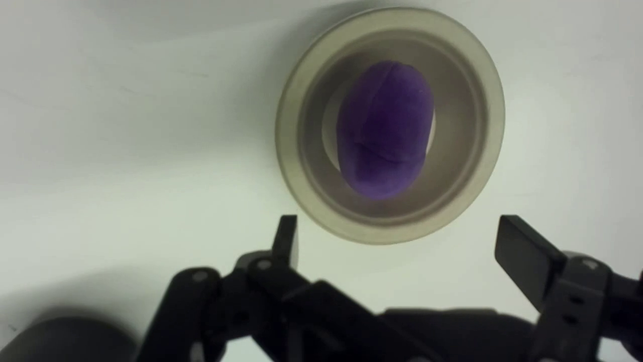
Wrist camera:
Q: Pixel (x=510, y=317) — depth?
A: 9.5 centimeters.
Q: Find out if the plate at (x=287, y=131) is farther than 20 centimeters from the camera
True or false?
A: True.
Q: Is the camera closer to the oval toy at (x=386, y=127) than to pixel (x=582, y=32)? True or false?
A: True.
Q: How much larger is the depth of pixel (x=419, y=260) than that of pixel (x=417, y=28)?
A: 6.9 centimeters.
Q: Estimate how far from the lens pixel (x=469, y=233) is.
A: 32.0 centimeters.
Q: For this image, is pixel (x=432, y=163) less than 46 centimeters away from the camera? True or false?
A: True.
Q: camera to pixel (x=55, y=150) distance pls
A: 24.9 centimeters.
